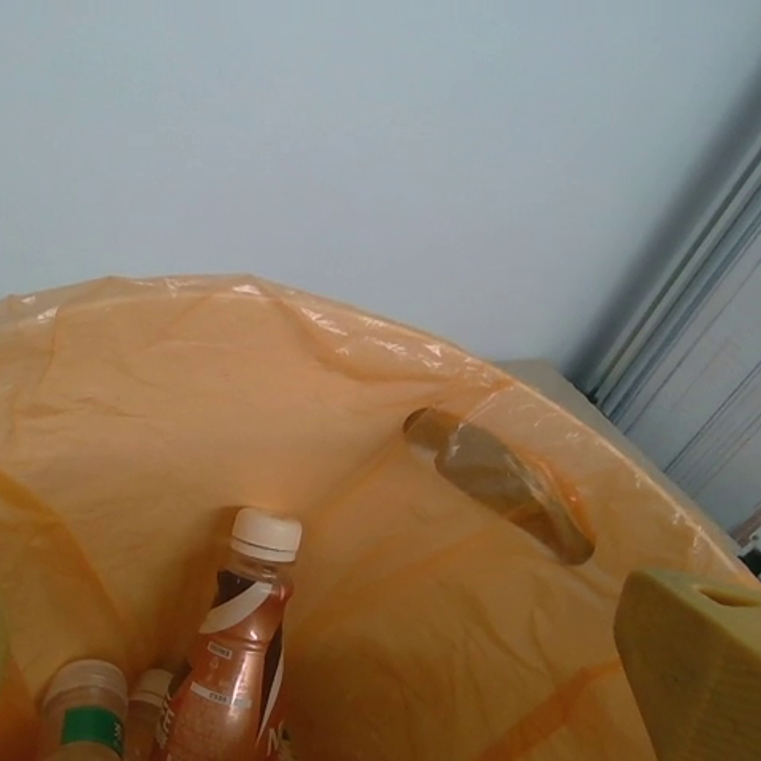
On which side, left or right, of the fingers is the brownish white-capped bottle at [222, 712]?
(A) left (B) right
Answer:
A
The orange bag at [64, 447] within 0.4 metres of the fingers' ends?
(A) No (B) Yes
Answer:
B
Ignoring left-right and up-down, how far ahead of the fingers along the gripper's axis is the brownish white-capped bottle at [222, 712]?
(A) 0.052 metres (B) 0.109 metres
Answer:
B
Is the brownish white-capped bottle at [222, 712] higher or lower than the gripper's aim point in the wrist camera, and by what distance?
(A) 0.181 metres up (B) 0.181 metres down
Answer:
B
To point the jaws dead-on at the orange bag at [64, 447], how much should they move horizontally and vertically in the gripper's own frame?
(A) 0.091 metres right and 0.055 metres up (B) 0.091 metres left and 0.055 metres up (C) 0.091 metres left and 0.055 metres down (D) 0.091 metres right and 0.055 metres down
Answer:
C
